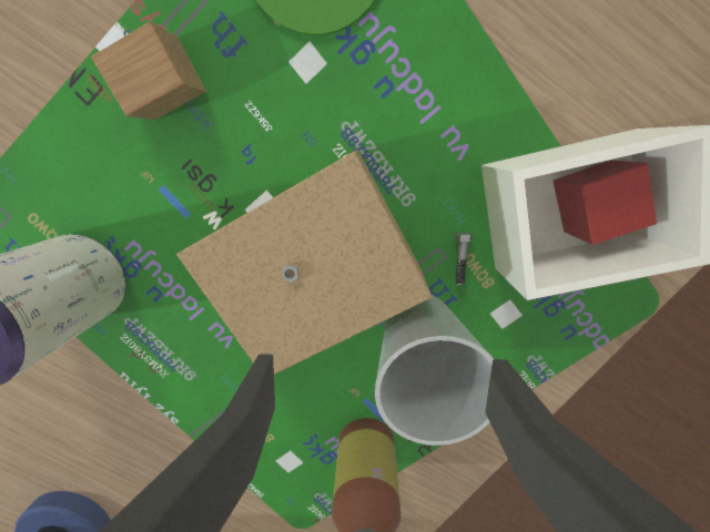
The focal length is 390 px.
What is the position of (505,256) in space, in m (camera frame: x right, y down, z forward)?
(0.109, -0.007, 0.281)

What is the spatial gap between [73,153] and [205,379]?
21.4 cm

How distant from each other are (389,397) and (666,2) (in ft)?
1.053

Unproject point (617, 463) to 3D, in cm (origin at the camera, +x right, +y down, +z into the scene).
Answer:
(94.9, 71.6, 140.8)

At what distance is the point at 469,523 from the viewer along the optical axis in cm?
151.5

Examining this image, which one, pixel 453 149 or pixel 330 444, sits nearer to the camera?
pixel 453 149

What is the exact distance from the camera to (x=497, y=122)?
0.283 metres

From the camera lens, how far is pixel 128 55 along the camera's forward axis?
0.796 feet

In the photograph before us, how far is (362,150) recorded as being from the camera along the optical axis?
29.1 centimetres

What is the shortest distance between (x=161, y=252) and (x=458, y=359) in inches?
9.99

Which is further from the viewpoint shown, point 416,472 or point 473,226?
point 416,472

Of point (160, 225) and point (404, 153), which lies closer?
point (404, 153)

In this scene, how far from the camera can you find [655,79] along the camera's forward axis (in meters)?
0.272

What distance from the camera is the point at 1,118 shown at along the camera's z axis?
0.960 feet

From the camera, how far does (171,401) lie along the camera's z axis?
364mm

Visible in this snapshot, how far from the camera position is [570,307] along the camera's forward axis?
1.064ft

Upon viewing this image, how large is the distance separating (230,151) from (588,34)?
26.5cm

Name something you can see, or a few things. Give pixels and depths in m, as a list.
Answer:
- bolt (462, 255): 0.303 m
- nut (290, 277): 0.242 m
- bin (616, 256): 0.270 m
- cube (606, 201): 0.253 m
- cup (432, 376): 0.305 m
- box (328, 257): 0.241 m
